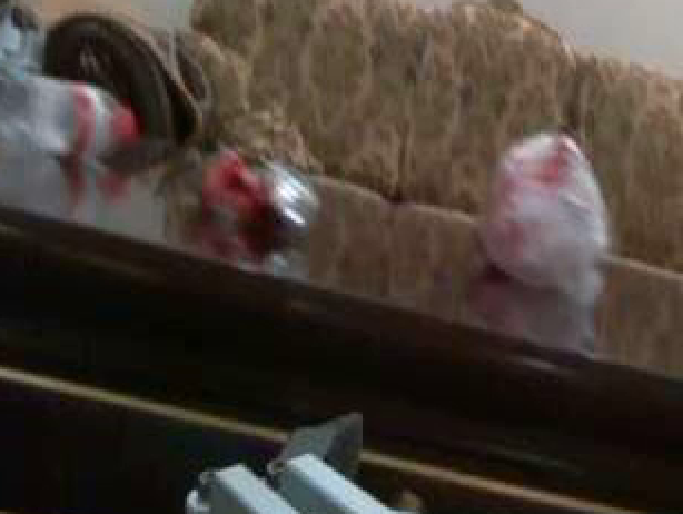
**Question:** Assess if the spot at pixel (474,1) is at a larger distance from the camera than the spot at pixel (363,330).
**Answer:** yes

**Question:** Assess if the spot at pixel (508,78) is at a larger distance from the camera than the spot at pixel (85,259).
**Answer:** yes

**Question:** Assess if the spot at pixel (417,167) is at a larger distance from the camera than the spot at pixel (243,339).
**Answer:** yes

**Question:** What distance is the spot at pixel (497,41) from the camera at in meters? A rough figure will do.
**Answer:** 2.5 m

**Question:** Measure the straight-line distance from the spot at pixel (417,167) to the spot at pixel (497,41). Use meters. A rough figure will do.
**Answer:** 0.4 m

